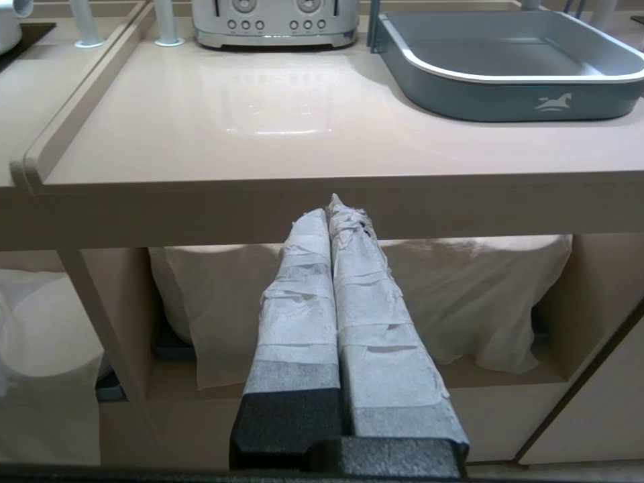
### camera-to-spot at pixel (483, 27) minus camera-to-spot at pixel (517, 92) in cm? Return JSON.
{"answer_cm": 25.6}

### I need to know: is the spot at pixel (506, 135) nearer the camera than the spot at pixel (543, 357) is? Return JSON.
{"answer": true}

### Let me know whether the spot at pixel (465, 303) is farther from the camera than 44 cm. Return JSON.
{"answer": true}

### Depth of the spot at pixel (455, 27) minus depth of the spot at pixel (227, 95) in cm? Return JSON.
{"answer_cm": 19.0}

### Please estimate how far the spot at pixel (455, 27) lies from the spot at pixel (506, 135). Report lengths in cm. Return JSON.
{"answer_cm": 36.6}

### Taking depth into account, what's the distance between the spot at pixel (517, 92) and the spot at pixel (543, 357) in cm? Return JSON.
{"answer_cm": 56.7}

### Between the spot at pixel (465, 303) and the spot at pixel (227, 95), how far is it in cm? Return JSON.
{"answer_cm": 55.5}

